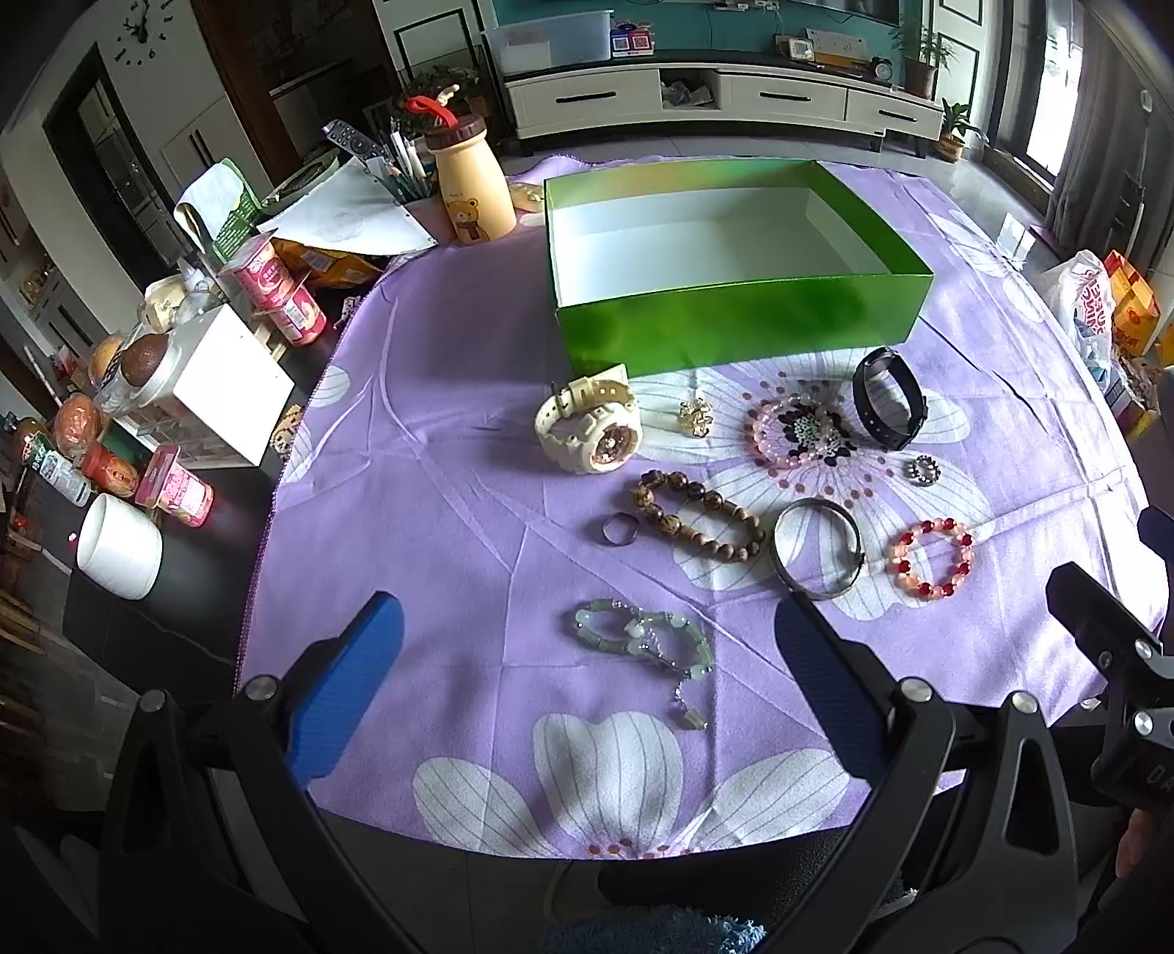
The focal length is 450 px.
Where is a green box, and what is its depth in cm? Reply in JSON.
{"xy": [687, 263], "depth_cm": 36.6}
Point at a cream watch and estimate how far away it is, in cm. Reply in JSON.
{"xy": [605, 439], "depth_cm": 25.8}
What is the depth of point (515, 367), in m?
0.329
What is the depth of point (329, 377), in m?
0.364
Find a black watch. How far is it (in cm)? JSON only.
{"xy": [882, 359], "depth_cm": 26.0}
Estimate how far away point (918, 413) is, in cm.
24.6
